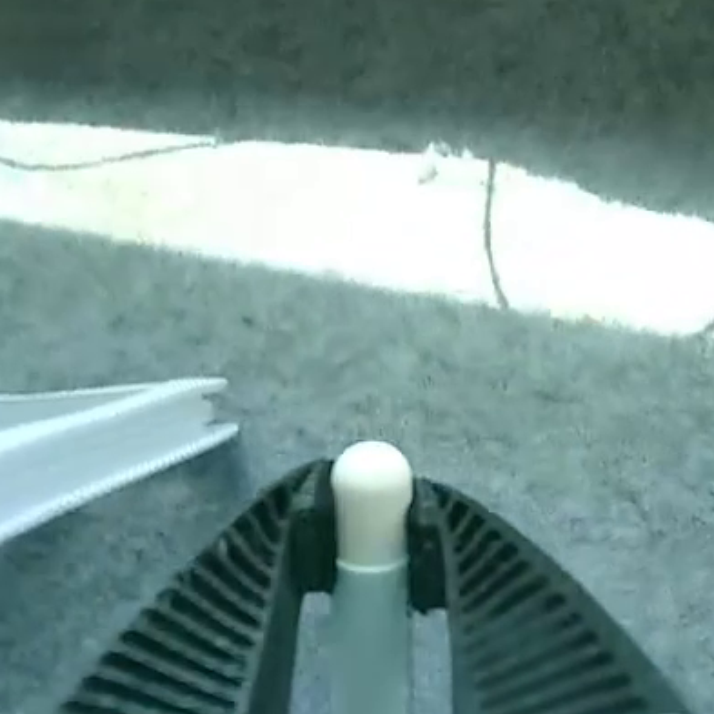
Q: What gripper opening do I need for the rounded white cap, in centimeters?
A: 1.1cm
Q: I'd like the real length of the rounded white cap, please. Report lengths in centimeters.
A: 1.8cm
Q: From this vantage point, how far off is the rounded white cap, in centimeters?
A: 11.9cm
